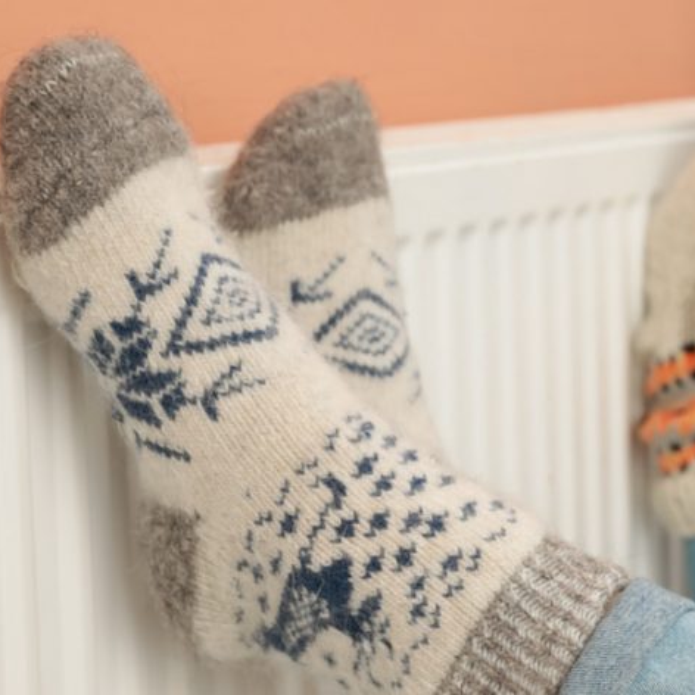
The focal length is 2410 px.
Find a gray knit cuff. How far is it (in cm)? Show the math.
Pixel: (538, 623)
Edge pixels: (443, 694), (602, 561)
Span in the image = √((602 - 443)² + (694 - 561)²) = 207 px
Physical span ≈ 8.4 cm
Distance from the camera = focal length × physical span / span in the image = 2410 × 8.4 / 207 = 97.8 cm
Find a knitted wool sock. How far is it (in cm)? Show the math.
Pixel: (262, 424)
Edge pixels: (5, 93), (489, 691)
Span in the image = √((489 - 5)² + (691 - 93)²) = 769 px
Physical span ≈ 31.7 cm
Distance from the camera = focal length × physical span / span in the image = 2410 × 31.7 / 769 = 99.3 cm
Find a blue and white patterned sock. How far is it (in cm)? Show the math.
Pixel: (329, 243)
Edge pixels: (280, 105), (432, 451)
Span in the image = √((432 - 280)² + (451 - 105)²) = 378 px
Physical span ≈ 16.9 cm
Distance from the camera = focal length × physical span / span in the image = 2410 × 16.9 / 378 = 107.7 cm
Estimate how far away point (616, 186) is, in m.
1.249
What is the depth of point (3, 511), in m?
0.969
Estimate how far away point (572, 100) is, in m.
1.310
